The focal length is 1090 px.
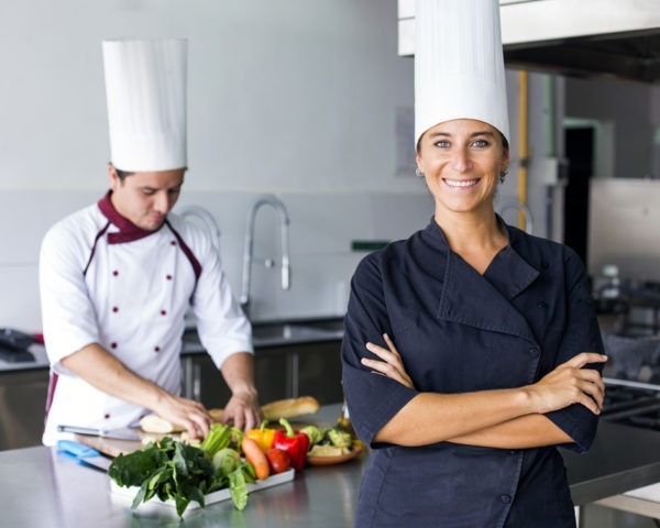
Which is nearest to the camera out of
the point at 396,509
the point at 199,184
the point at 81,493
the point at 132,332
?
the point at 396,509

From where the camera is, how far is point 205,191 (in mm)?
4492

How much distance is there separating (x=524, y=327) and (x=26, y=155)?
2743 millimetres

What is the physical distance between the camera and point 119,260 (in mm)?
2762

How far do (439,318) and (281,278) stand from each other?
3.12 metres

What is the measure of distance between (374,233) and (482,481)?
3.49m

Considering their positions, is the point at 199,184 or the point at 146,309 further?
the point at 199,184

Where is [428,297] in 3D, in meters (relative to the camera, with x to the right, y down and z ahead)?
(0.16, 0.05, 1.74)

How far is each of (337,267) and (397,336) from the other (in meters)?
3.29

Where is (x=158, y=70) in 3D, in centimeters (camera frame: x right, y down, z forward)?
(-45, -50, 285)

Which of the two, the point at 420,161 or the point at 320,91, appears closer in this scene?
the point at 420,161

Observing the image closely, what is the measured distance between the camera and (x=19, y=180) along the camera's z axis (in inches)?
157

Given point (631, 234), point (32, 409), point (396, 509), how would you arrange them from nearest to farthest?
point (396, 509) < point (32, 409) < point (631, 234)

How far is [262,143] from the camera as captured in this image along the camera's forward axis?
4.71 meters

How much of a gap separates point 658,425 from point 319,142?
2.60 m

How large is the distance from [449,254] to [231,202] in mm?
2885

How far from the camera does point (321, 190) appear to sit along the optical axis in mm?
4930

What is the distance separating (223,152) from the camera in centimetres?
458

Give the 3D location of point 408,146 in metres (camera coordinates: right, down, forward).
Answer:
(0.38, -0.56, 5.27)

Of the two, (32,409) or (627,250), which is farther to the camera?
(627,250)

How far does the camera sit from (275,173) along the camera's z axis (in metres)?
4.77

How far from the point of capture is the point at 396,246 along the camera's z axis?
183cm

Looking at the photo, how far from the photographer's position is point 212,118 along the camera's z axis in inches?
179
